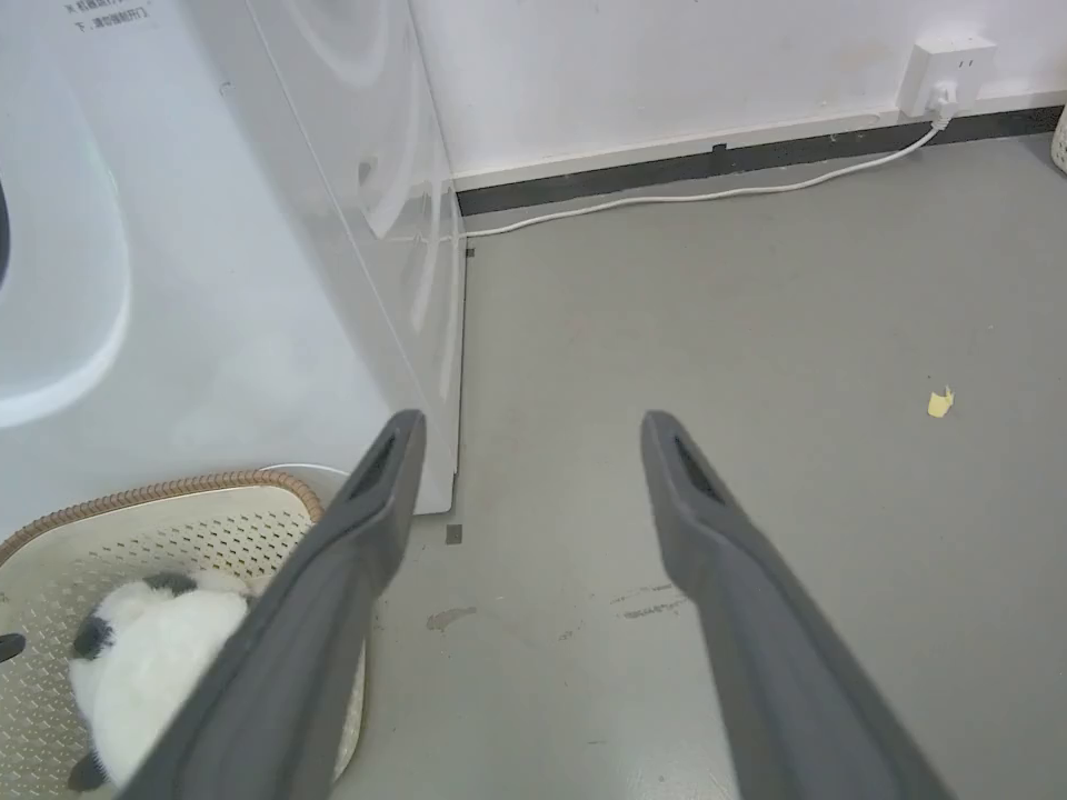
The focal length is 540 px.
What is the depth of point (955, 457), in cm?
50.9
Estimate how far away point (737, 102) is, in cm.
74.1
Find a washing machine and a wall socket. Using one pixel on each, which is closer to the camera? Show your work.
Washing machine: at (137, 246), depth ~ 27.6 cm
Wall socket: at (951, 59), depth ~ 68.0 cm
Comparison: 27.6 < 68.0
Closer to the camera: washing machine
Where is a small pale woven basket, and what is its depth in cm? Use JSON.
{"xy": [226, 520], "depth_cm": 46.0}
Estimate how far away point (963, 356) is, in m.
0.575
